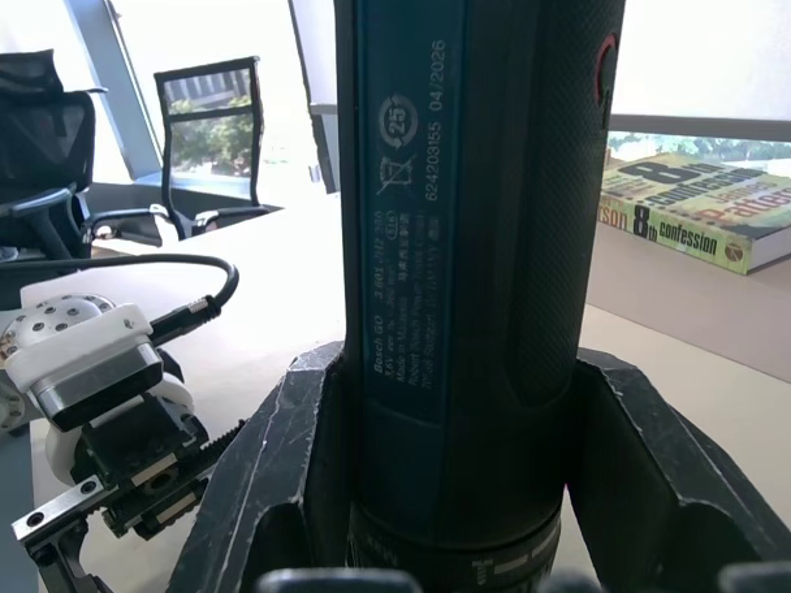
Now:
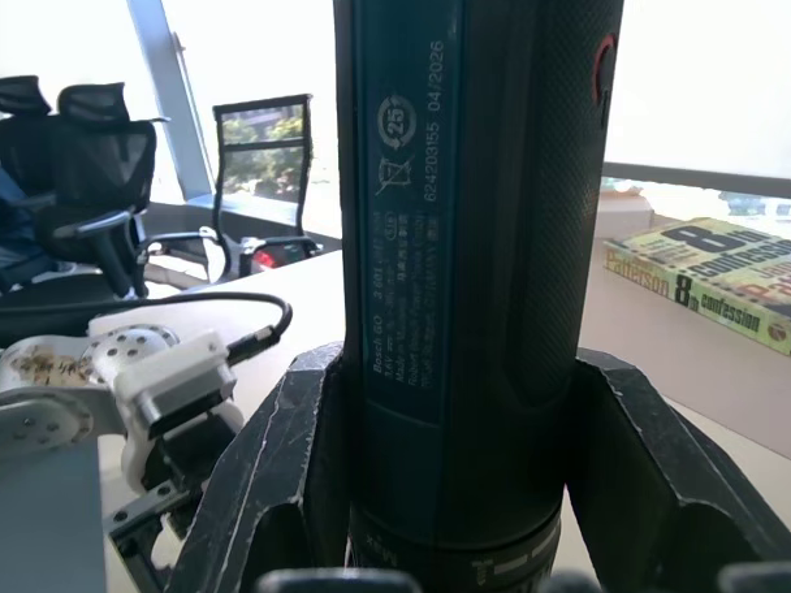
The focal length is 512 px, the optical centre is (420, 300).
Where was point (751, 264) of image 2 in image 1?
[706, 192]
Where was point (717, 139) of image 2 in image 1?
[670, 79]
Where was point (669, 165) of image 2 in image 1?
[624, 109]
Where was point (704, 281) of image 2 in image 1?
[661, 209]
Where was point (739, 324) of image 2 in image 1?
[697, 249]
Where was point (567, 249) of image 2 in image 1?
on the gripper
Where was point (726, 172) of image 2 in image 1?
[683, 115]
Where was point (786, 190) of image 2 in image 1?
[741, 131]
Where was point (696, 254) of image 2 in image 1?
[653, 186]
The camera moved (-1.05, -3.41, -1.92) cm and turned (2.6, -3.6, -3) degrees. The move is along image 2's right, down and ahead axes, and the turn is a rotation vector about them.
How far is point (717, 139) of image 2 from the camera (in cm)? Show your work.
Match in image 1: (670, 79)
Lens distortion: small
Corrected for the turn = (670, 79) rotated by (-2.6, 3.6, 3) degrees = (717, 113)
Disparity in y = 113 - 139 = -26 px
Pixels from centre = 113 - 300 = -187 px
Depth = (focal length × move down - pixels from centre × move ahead) / disparity = (512 × (-3.41) - (-187) × (-1.92)) / (-26) = (-1745.92 - 359.04) / (-26) = -2104.96 / (-26) = 81.0 cm
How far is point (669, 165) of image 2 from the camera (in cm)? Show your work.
Match in image 1: (624, 109)
Lens distortion: small
Corrected for the turn = (624, 109) rotated by (-2.6, 3.6, 3) degrees = (668, 142)
Disparity in y = 142 - 165 = -23 px
Pixels from centre = 142 - 300 = -158 px
Depth = (focal length × move down - pixels from centre × move ahead) / disparity = (512 × (-3.41) - (-158) × (-1.92)) / (-23) = (-1745.92 - 303.36) / (-23) = -2049.28 / (-23) = 89.1 cm
